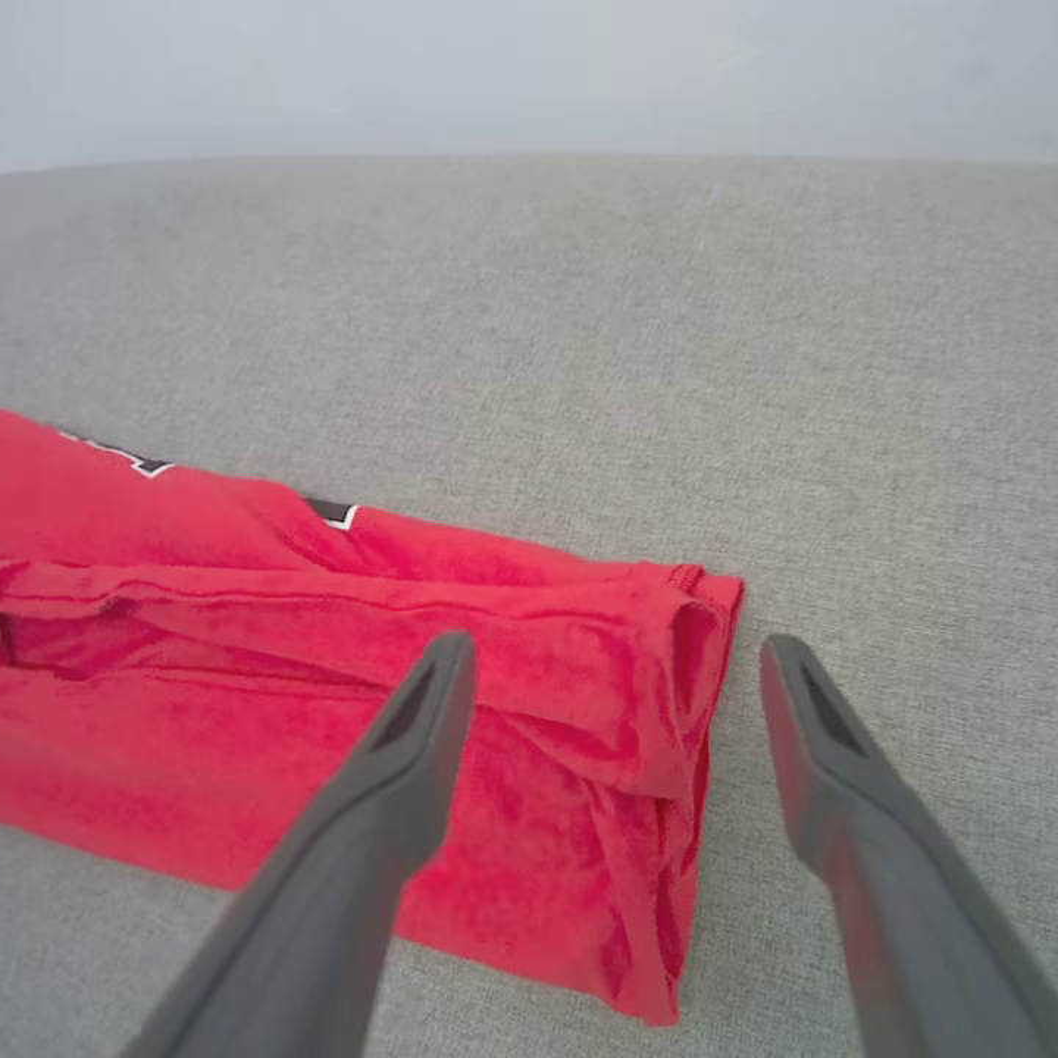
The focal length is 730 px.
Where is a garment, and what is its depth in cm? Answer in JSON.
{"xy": [288, 647], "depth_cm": 22.8}
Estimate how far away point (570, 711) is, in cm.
18.7
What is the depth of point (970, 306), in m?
0.284
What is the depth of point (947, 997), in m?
0.059
